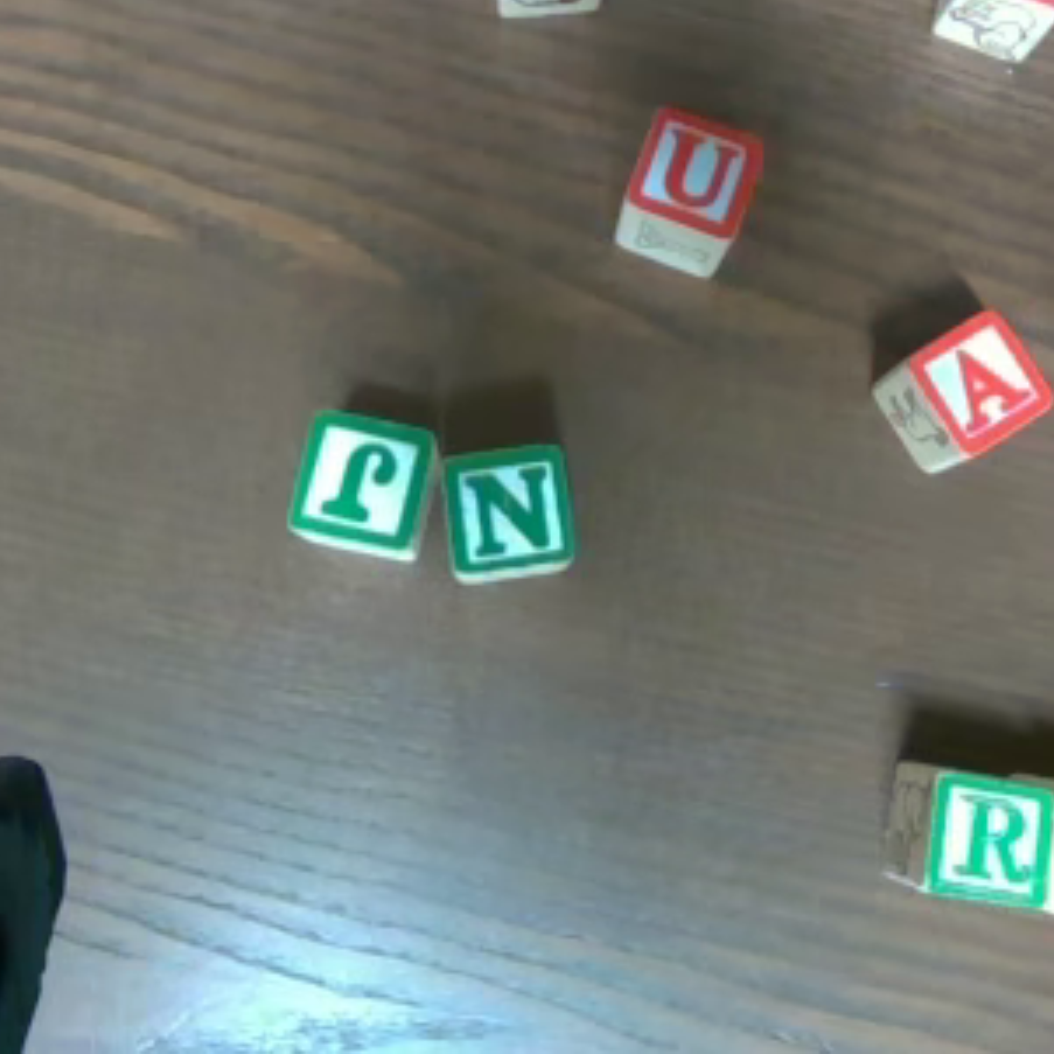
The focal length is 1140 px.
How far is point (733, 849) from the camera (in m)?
0.29
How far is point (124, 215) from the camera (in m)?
0.31
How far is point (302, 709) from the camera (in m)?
0.29
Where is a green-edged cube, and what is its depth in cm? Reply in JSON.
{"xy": [971, 824], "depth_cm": 26.9}
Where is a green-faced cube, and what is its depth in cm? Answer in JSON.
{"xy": [365, 463], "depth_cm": 27.3}
